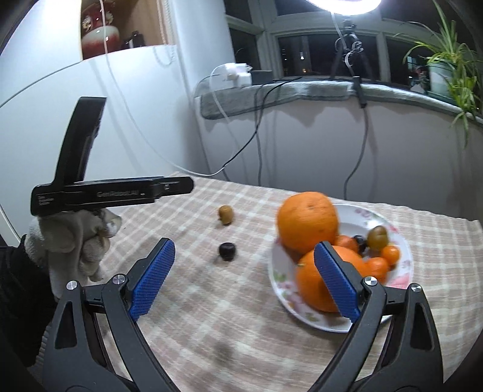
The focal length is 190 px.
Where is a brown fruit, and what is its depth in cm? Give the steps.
Pixel: (225, 211)
Endpoints: (224, 205), (228, 224)
Size in pixels = √((228 - 224)² + (224 - 205)²) = 19 px
Real size ≈ 3.2 cm
Depth = focal length · real size / size in pixels = 190 · 3.2 / 19 = 32.0 cm
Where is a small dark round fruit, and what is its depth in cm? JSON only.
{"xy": [227, 249], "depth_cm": 23.9}
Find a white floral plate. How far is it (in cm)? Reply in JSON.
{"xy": [356, 221], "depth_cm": 22.4}
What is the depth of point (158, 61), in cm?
39.8
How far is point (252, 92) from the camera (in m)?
0.425
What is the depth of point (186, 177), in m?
0.195
